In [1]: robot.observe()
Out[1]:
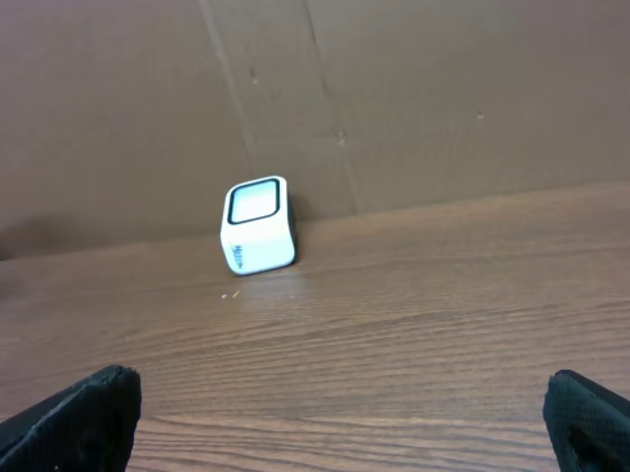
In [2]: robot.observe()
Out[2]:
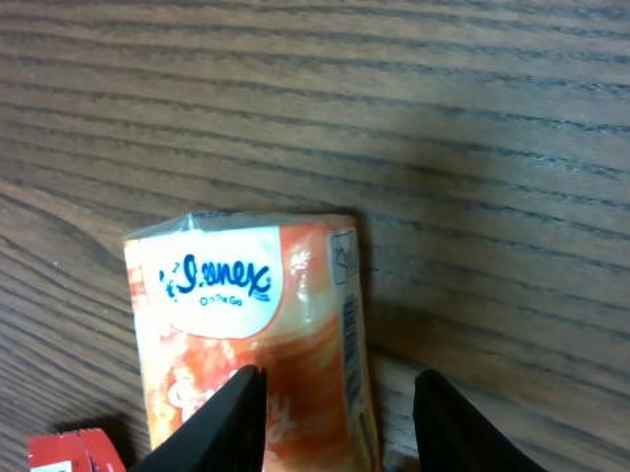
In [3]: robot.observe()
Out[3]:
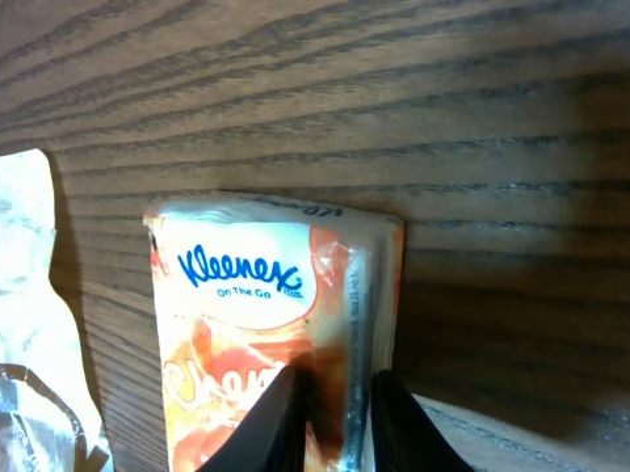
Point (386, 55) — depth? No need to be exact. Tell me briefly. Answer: Measured from the camera, point (386, 55) is 84 mm away.
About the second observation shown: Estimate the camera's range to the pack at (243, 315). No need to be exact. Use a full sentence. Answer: The pack at (243, 315) appears at a camera distance of 95 mm.
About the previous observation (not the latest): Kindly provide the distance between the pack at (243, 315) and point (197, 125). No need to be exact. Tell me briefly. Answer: The pack at (243, 315) and point (197, 125) are 59 mm apart.
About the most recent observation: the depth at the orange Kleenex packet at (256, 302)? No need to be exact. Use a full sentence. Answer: The camera's distance to the orange Kleenex packet at (256, 302) comes out to 88 mm.
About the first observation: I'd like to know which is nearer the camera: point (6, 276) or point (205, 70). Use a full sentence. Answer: Comparing point (6, 276) and point (205, 70), the smaller distance from the camera belongs to point (205, 70).
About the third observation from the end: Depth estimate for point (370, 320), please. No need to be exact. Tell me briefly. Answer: Measured from the camera, point (370, 320) is 408 mm away.
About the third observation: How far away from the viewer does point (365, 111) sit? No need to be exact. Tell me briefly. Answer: Point (365, 111) sits 89 mm from the camera.
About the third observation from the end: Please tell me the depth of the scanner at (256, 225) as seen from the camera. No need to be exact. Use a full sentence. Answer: As far as I can tell, the scanner at (256, 225) is 542 mm from the camera.
